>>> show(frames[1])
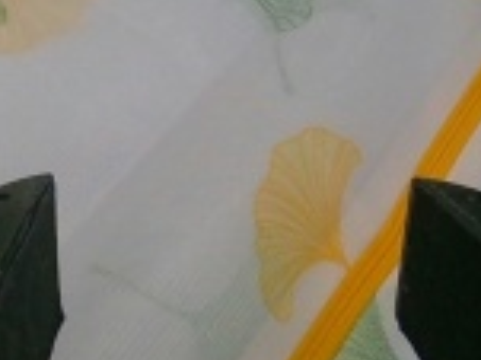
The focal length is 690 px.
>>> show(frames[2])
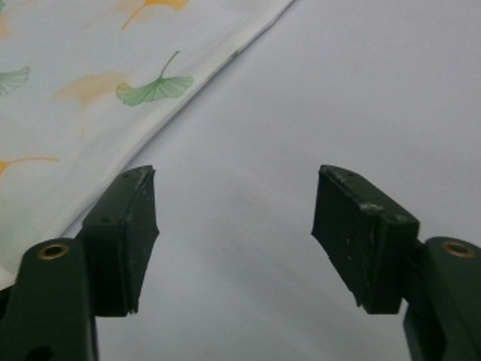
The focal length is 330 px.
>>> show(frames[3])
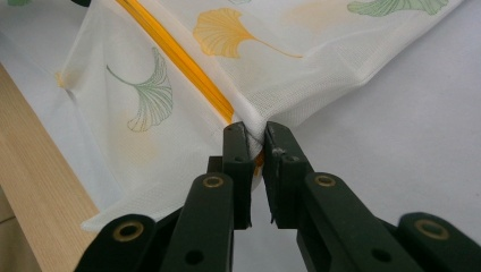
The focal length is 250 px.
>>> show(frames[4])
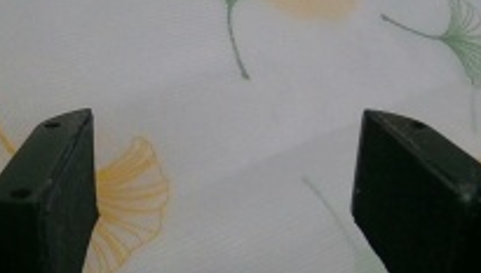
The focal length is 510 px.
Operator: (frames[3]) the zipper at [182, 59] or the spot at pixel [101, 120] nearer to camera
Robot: zipper at [182, 59]
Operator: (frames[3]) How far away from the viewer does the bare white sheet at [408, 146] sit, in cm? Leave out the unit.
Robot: 13.8
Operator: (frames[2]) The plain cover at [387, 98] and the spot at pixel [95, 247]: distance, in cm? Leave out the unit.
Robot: 18.3
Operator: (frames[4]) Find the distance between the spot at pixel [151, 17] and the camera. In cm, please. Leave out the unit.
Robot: 16.3
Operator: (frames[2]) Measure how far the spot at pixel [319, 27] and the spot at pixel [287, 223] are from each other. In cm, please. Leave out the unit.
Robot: 15.2
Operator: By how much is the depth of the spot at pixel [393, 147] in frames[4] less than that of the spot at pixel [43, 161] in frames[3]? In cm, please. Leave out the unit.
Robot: 12.0
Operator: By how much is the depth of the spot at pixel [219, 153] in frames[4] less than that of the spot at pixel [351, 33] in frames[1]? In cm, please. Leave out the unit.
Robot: 6.9
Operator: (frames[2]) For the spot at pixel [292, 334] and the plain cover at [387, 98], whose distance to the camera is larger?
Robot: plain cover at [387, 98]
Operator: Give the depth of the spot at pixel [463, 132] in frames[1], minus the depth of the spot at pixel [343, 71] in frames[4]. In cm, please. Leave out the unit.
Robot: 3.8
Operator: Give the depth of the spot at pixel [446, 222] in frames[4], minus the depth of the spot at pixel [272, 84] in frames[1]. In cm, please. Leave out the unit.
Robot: -12.3
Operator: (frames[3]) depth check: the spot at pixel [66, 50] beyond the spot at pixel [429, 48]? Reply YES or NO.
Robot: YES.
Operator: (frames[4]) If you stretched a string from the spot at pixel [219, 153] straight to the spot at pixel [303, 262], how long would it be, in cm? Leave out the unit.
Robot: 4.1
